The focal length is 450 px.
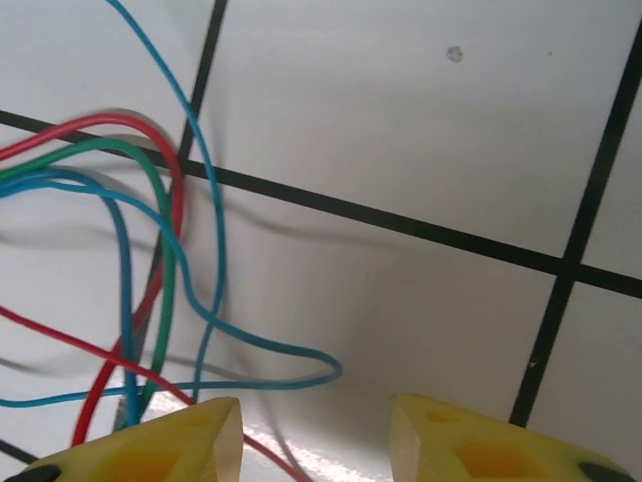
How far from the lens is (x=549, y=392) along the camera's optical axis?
103mm

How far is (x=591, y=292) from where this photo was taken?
101 mm

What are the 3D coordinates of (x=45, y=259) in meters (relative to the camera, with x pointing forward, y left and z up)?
(0.132, 0.083, -0.006)

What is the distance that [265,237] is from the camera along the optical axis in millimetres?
117

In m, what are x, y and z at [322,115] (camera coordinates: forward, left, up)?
(0.114, 0.000, 0.031)

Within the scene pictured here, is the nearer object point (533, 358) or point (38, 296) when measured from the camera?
point (533, 358)

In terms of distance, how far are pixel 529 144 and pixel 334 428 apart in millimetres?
82

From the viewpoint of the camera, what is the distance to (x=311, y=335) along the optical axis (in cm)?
11.4

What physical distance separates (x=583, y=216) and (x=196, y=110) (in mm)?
98

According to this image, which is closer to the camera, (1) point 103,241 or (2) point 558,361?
(2) point 558,361

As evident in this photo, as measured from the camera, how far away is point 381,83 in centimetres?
11.0

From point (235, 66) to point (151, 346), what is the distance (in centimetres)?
8.0

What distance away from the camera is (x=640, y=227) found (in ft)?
0.323

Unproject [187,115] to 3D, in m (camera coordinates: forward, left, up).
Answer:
(0.114, 0.034, 0.032)

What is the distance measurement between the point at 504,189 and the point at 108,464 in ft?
0.312

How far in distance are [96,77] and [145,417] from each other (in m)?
0.098

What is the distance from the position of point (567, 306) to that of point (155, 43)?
0.407 ft

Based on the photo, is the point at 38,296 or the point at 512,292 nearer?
the point at 512,292

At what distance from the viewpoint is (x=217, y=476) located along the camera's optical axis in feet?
0.236

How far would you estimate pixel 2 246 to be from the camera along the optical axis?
13.6 centimetres

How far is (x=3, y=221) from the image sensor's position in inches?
5.34
